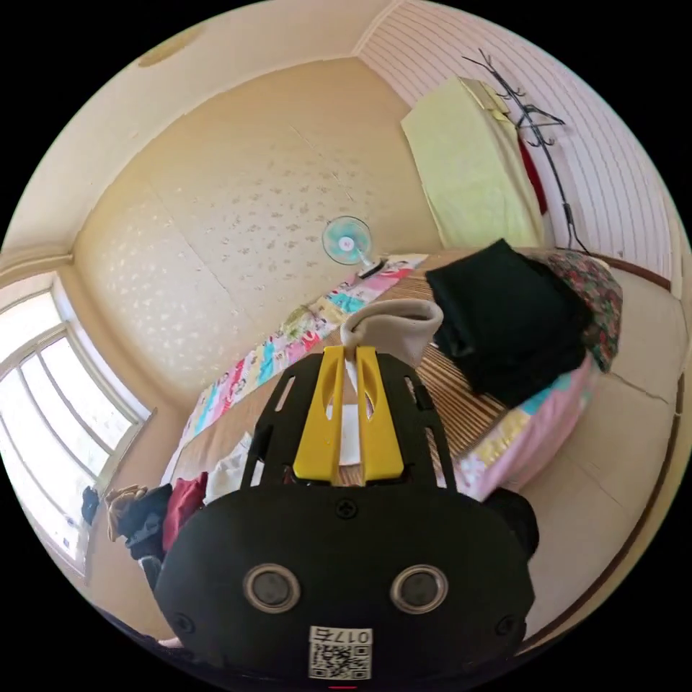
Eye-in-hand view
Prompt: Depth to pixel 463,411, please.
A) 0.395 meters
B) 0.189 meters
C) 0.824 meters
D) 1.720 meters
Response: A

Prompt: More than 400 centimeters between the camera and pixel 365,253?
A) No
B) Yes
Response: A

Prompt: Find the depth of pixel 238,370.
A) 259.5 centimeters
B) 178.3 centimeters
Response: B

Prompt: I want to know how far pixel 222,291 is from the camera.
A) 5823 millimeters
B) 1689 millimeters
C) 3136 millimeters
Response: B

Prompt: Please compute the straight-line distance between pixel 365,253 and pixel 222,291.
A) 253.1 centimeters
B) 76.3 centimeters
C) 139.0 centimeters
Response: C

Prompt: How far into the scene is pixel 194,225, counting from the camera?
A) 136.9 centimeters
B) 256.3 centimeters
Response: A

